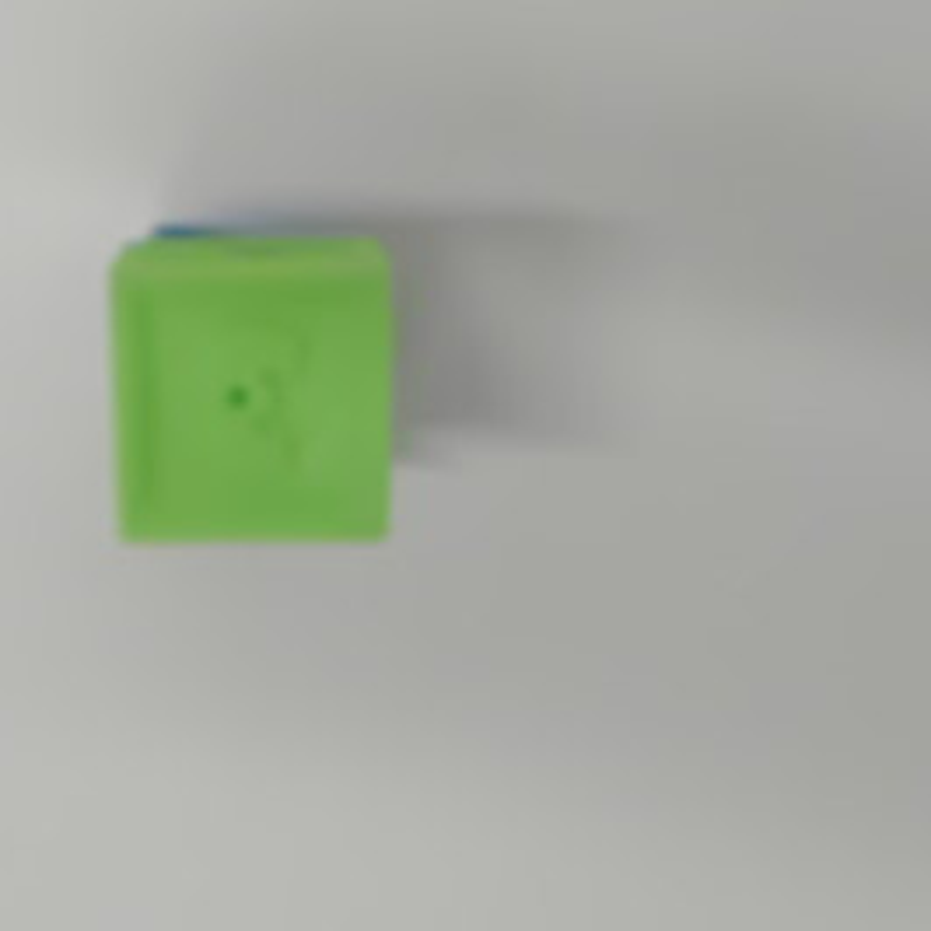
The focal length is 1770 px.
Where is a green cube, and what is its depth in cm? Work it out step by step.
Pixel: (253, 337)
Opposite edges: (117, 388), (390, 388)
Size in the image = 390 - 117 = 273 px
True size ≈ 5.3 cm
Distance from the camera = focal length * true size / size in the image = 1770 * 5.3 / 273 = 34.4 cm
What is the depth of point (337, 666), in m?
0.47
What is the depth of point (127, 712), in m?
0.47
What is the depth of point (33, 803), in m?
0.48
